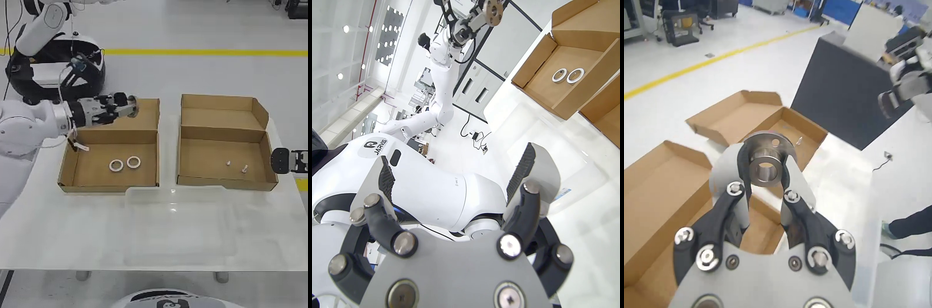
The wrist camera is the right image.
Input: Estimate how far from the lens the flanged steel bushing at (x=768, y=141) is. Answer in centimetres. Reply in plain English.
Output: In camera coordinates, the flanged steel bushing at (x=768, y=141) has a depth of 12.7 centimetres.
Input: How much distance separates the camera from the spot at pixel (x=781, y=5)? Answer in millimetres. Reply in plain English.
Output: In camera coordinates, the spot at pixel (x=781, y=5) has a depth of 4595 millimetres.
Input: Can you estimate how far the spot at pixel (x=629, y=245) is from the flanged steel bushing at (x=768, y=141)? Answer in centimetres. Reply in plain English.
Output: The distance separating the flanged steel bushing at (x=768, y=141) and the spot at pixel (x=629, y=245) is roughly 37.2 centimetres.
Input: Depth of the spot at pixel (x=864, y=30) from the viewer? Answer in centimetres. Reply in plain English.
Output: From the viewpoint of this photo, the spot at pixel (x=864, y=30) is 90.7 centimetres away.
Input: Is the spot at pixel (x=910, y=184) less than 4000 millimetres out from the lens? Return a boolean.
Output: True
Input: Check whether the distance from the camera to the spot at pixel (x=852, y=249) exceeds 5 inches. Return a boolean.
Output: False
